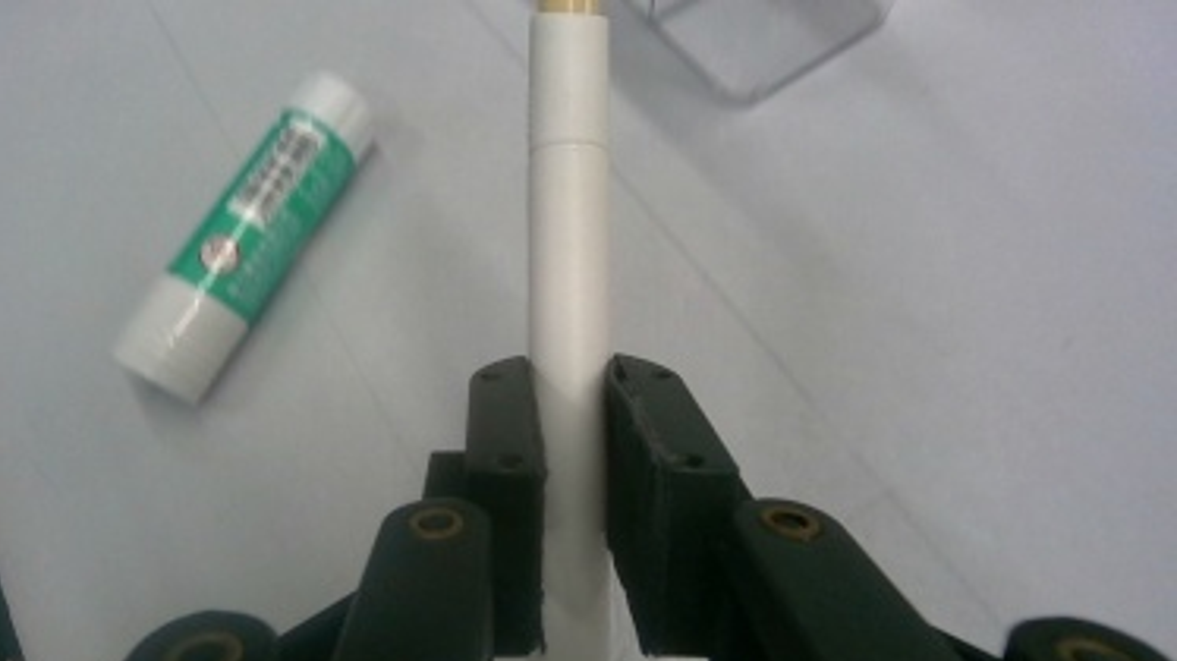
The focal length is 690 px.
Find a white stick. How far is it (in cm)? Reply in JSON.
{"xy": [568, 58], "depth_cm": 9.4}
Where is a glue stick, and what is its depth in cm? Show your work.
Position in the image: (202, 306)
Opposite edges: (151, 380), (352, 91)
Size in pixels = sqrt((352 - 151)**2 + (380 - 91)**2) = 352 px
Physical size ~ 9.4 cm
Depth = focal length * physical size / size in pixels = 690 * 9.4 / 352 = 18.4 cm
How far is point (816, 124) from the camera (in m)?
0.195
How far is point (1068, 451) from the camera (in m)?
0.157
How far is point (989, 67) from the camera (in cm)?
19.5
